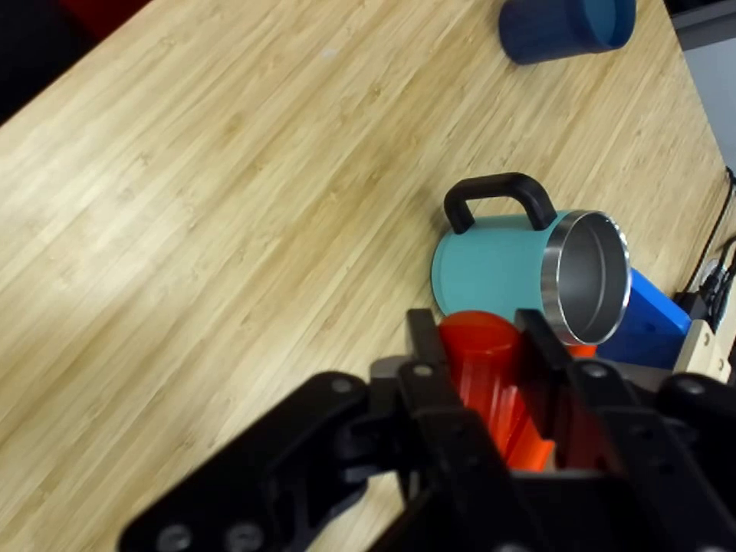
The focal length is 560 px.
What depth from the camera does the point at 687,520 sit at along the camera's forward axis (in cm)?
7.4

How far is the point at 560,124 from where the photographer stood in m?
0.532

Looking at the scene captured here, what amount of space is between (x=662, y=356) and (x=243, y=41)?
447 mm

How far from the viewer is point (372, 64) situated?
1.309 feet

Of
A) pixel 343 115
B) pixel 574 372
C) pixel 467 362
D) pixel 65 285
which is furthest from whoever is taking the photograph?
pixel 343 115

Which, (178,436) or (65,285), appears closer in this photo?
(65,285)

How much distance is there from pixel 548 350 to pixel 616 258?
0.976 feet

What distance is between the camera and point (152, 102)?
313 mm

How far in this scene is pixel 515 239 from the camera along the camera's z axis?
391 millimetres

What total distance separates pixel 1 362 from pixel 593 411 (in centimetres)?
27.8

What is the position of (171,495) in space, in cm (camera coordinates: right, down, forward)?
(-3.1, 3.4, 8.9)

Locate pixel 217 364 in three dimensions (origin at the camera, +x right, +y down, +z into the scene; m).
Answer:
(-0.091, 0.053, 0.340)

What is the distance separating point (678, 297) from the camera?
675 mm

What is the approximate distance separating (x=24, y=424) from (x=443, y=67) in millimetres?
365

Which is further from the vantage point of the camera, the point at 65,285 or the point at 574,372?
the point at 65,285

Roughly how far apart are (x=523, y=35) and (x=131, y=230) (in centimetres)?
33.6

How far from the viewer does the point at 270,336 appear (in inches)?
14.18

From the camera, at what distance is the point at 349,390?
0.118 meters

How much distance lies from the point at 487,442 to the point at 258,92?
30.5cm

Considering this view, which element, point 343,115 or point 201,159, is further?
point 343,115

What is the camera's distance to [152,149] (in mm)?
314

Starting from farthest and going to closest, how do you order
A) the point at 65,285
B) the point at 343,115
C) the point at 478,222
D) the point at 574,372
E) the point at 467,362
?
the point at 478,222
the point at 343,115
the point at 65,285
the point at 467,362
the point at 574,372

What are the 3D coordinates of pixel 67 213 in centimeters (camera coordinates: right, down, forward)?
(-15.3, -3.2, 29.0)
